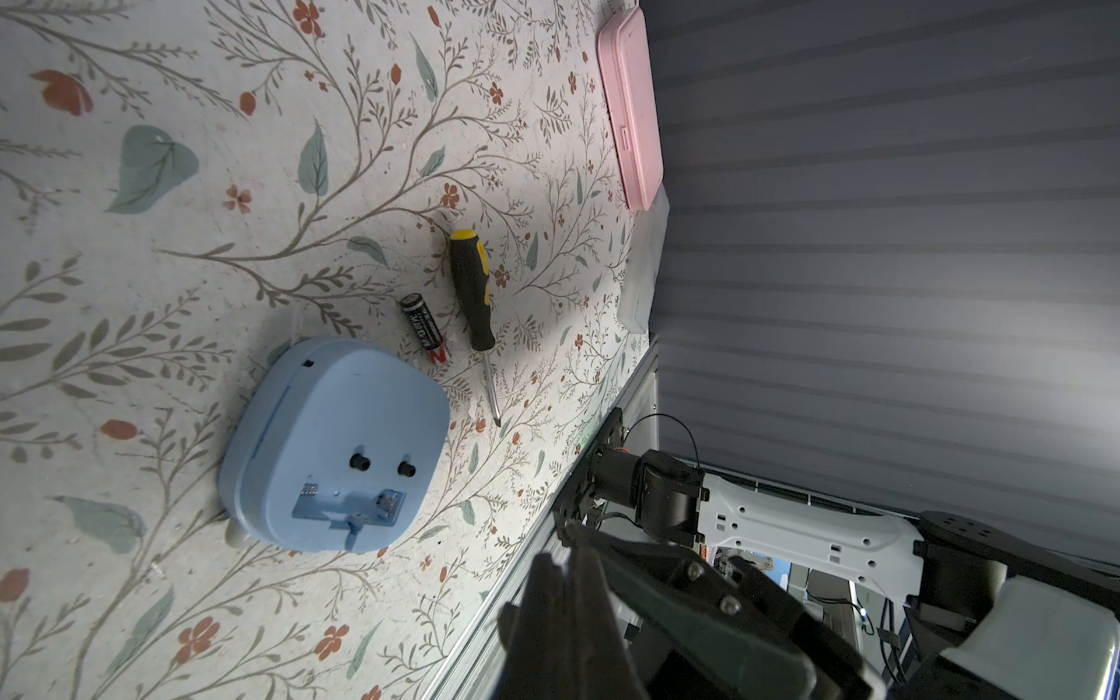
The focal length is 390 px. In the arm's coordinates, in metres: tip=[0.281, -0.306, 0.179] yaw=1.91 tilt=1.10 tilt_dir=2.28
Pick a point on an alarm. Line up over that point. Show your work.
Alarm: pixel (339, 443)
Spot straight below the gripper: (284, 464)
Gap right in the picture ≈ 0.022 m
Gap up in the picture ≈ 0.001 m
Picture right, in the arm's axes = (cos(yaw), sin(yaw)) = (cos(1.91), sin(1.91)) = (-0.333, 0.943)
Picture up, in the arm's axes = (-sin(yaw), cos(yaw)) = (-0.943, -0.333)
Move = gap right · picture right + gap up · picture up = 0.022 · (-0.333, 0.943) + 0.001 · (-0.943, -0.333) = (-0.008, 0.020) m
Goal = tip + move = (0.281, -0.306) + (-0.008, 0.020) = (0.273, -0.286) m
Distance to move = √((-0.008)² + 0.020²) = 0.022 m
Lined up already (within 0.02 m)? 0.022 ≥ 0.02, so no
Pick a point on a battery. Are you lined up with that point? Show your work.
Battery: pixel (424, 329)
Spot straight below the gripper: (284, 464)
Gap right in the picture ≈ 0.096 m
Gap up in the picture ≈ 0.040 m
Picture right, in the arm's axes = (cos(yaw), sin(yaw)) = (cos(1.91), sin(1.91)) = (-0.333, 0.943)
Picture up, in the arm's axes = (-sin(yaw), cos(yaw)) = (-0.943, -0.333)
Move = gap right · picture right + gap up · picture up = 0.096 · (-0.333, 0.943) + 0.040 · (-0.943, -0.333) = (-0.070, 0.077) m
Goal = tip + move = (0.281, -0.306) + (-0.070, 0.077) = (0.211, -0.229) m
Distance to move = √((-0.070)² + 0.077²) = 0.104 m
Lined up (within 0.02 m)? 0.104 ≥ 0.02, so no
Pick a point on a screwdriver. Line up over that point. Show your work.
Screwdriver: pixel (472, 297)
Spot straight below the gripper: (284, 464)
Gap right in the picture ≈ 0.130 m
Gap up in the picture ≈ 0.058 m
Picture right, in the arm's axes = (cos(yaw), sin(yaw)) = (cos(1.91), sin(1.91)) = (-0.333, 0.943)
Picture up, in the arm's axes = (-sin(yaw), cos(yaw)) = (-0.943, -0.333)
Move = gap right · picture right + gap up · picture up = 0.130 · (-0.333, 0.943) + 0.058 · (-0.943, -0.333) = (-0.098, 0.103) m
Goal = tip + move = (0.281, -0.306) + (-0.098, 0.103) = (0.183, -0.203) m
Distance to move = √((-0.098)² + 0.103²) = 0.142 m
Lined up already (within 0.02 m)? 0.142 ≥ 0.02, so no
